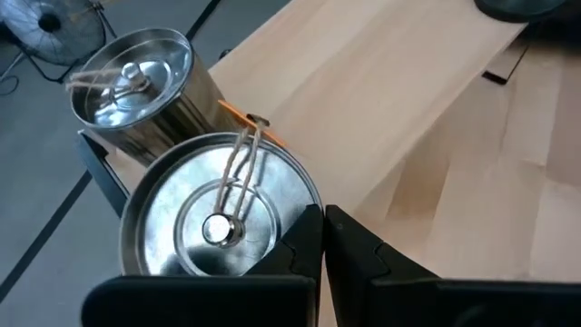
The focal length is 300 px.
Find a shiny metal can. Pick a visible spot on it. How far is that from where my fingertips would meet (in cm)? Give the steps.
Where the fingertips would meet: pixel (320, 218), depth ≈ 11.0 cm
Shiny metal can: pixel (156, 109), depth ≈ 14.9 cm
Ahead = object depth − fingertip depth = 14.9 − 11.0 = 3.9 cm
Right of the fingertips ≈ -8.0 cm
Down from the fingertips ≈ -4.8 cm
Distance = √(ahead² + right² + down²) = √(3.9² + (-8.0)² + (-4.8)²) = 10.1 cm
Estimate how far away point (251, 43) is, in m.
0.290
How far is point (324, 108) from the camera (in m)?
0.237
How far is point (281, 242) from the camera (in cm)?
7.4
